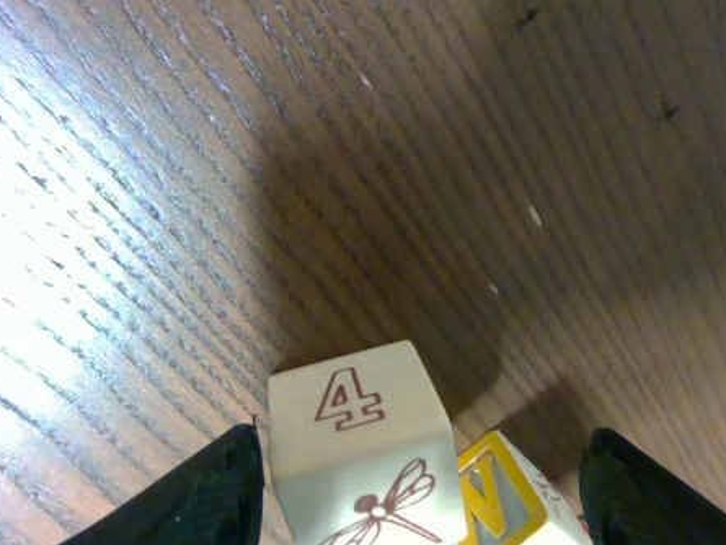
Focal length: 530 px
Pixel <343, 108> is how far from the camera, in millimetres? Roughly is fine. Leave out the unit. 94
How far does pixel <475, 382> lie from the point of view of this shot, in millimetres? Roughly is fine. Leave out the unit. 122
Say whether pixel <490, 101> is located less than 200 mm from the camera that shot this. yes
I want to know how far pixel <367, 307> is from the camera. I need it in millimetres. Roughly is fine. Leave out the unit. 110
How far into the scene is pixel <477, 456>, counting from the camera, in millimetres? Roughly is fine. Leave out the unit. 125
